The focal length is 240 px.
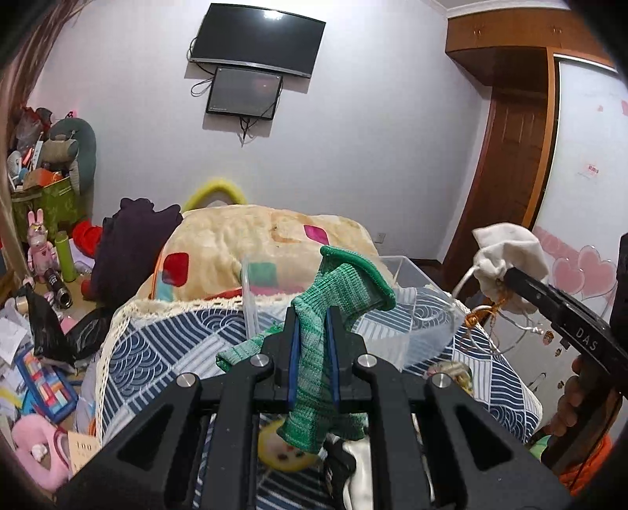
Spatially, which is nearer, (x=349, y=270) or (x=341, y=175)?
(x=349, y=270)

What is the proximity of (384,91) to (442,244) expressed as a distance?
163.3 centimetres

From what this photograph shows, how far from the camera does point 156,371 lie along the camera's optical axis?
0.643 ft

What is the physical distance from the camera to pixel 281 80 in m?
1.108

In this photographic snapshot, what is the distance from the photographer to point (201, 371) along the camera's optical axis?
0.215 m

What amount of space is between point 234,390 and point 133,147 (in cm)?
160.2

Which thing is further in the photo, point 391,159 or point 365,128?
point 391,159

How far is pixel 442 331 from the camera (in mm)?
234

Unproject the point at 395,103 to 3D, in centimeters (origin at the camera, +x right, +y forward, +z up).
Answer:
(57.8, 142.2, 108.0)

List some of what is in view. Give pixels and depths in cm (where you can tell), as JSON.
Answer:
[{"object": "blanket", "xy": [243, 235], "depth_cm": 66.9}, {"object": "knit sock", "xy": [314, 353], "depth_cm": 10.1}, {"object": "wall", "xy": [353, 137], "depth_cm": 147.6}, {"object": "tan card", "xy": [83, 448]}, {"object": "bedspread", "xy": [165, 353], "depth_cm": 22.0}]

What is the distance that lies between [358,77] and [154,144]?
4.447 ft

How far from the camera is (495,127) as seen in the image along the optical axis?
1560 mm

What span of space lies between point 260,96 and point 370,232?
4.277ft

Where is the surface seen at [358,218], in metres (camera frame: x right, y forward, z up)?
(0.338, 1.809, 0.270)

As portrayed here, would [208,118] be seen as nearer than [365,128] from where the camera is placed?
Yes

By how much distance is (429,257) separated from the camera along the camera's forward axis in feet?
7.617

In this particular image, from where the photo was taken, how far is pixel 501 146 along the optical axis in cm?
153.4

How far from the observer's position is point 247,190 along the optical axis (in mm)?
1443
